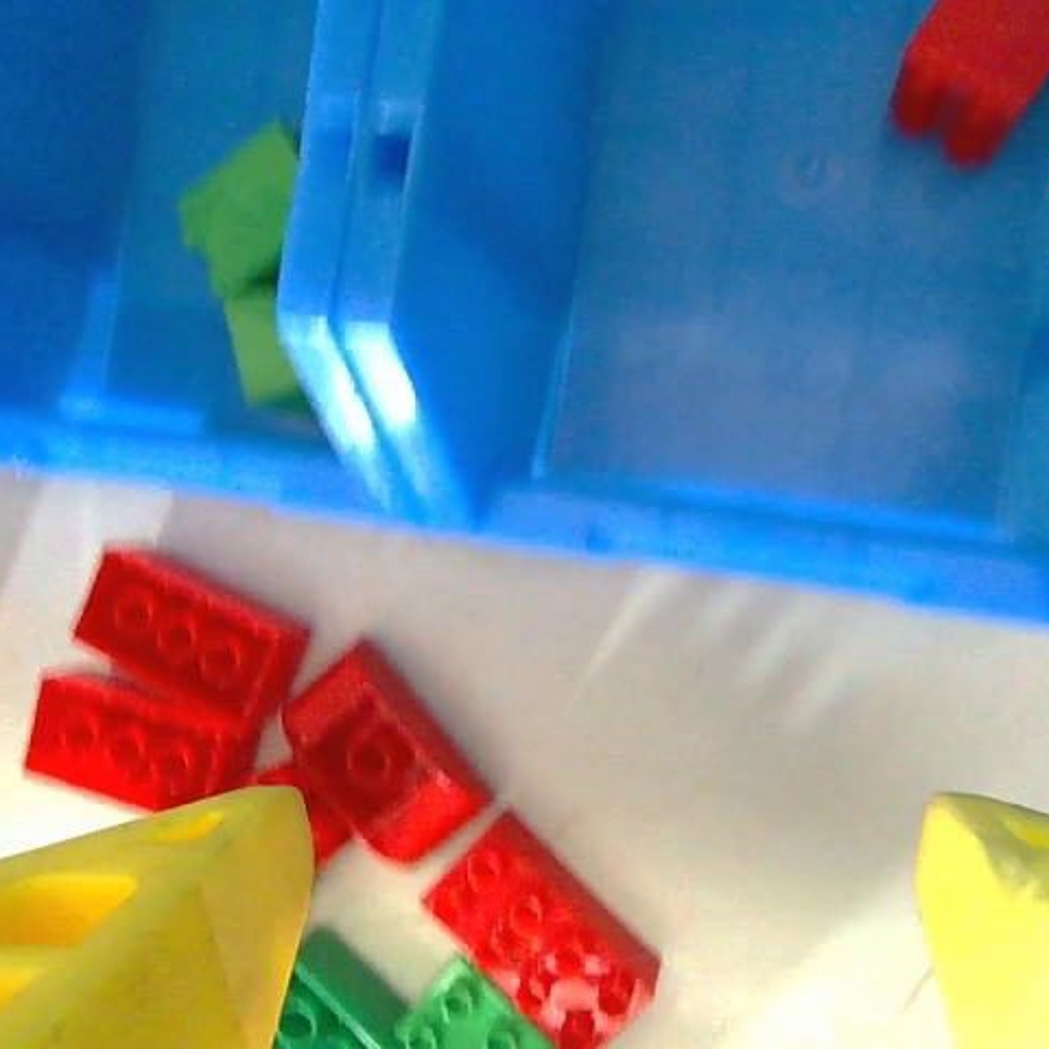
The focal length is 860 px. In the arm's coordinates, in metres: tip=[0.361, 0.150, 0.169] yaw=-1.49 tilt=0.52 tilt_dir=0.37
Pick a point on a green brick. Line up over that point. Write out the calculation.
Green brick: at (464, 1015)
Where the gripper would land: (699, 660)
Offset right in the picture ≈ -0.063 m
Offset up in the picture ≈ -0.097 m
Picture right, in the arm's axes = (cos(yaw), sin(yaw)) = (cos(-1.49), sin(-1.49)) = (0.081, -0.997)
Picture up, in the arm's axes = (-sin(yaw), cos(yaw)) = (0.997, 0.081)
Move = offset right × picture right + offset up × picture up = -0.063 × (0.081, -0.997) + (-0.097) × (0.997, 0.081) = (-0.102, 0.055) m
Goal = tip + move = (0.361, 0.150) + (-0.102, 0.055) = (0.259, 0.205) m
Distance to move = √((-0.102)² + 0.055²) = 0.116 m
Already lined up (within 0.02 m)? 0.116 ≥ 0.02, so no
